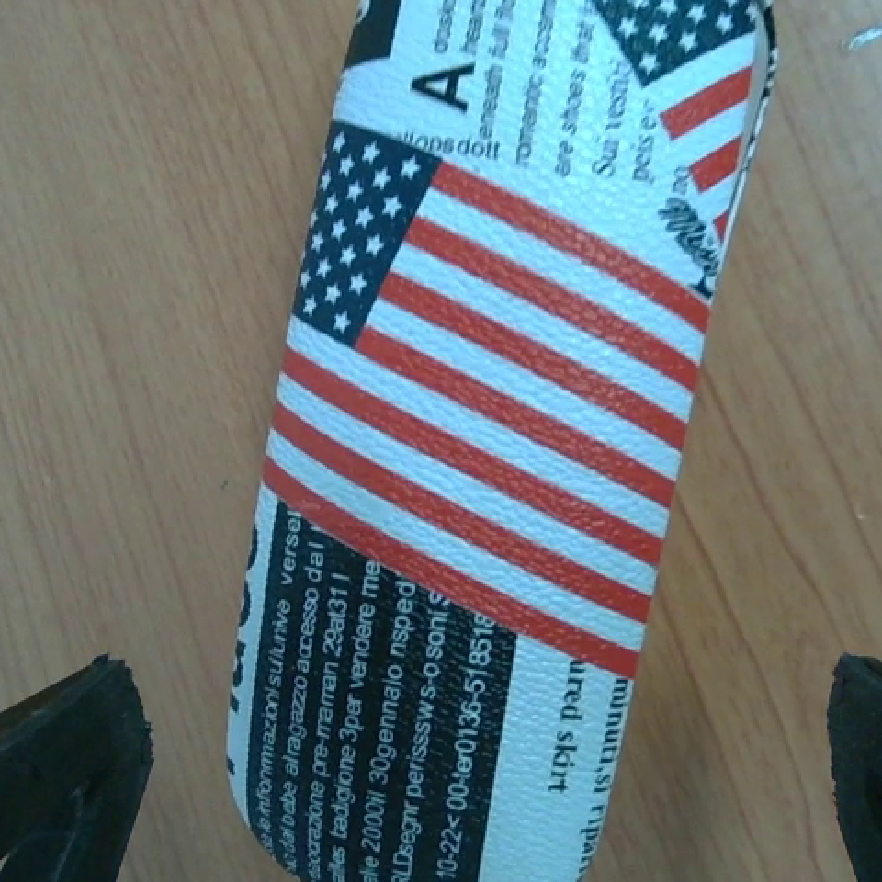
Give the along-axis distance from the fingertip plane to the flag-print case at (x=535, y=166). The flag-print case at (x=535, y=166): 2.7 centimeters.
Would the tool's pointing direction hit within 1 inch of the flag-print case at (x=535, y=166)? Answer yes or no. No.
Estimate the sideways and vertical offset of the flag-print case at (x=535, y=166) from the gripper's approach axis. It's 0.6 centimeters right and 6.5 centimeters up.
